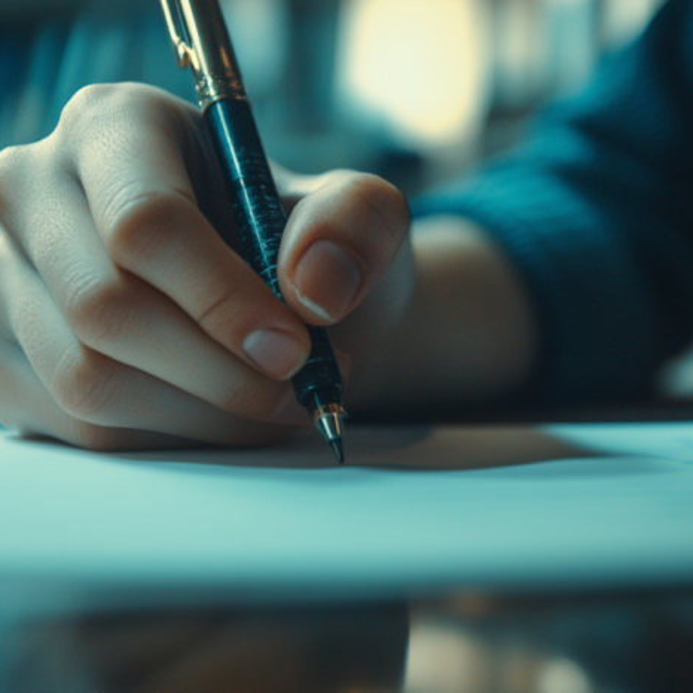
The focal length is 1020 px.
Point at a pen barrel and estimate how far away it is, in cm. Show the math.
Position in the image: (266, 234)
Endpoints: (222, 103), (326, 403)
Span in pixels = sqrt((326 - 222)**2 + (403 - 103)**2) = 318 px
True span ~ 6.8 cm
Depth = focal length * true span / span in pixels = 1020 * 6.8 / 318 = 21.8 cm
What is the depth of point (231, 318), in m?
0.20
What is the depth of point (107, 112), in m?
0.23
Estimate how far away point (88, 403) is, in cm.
22.4
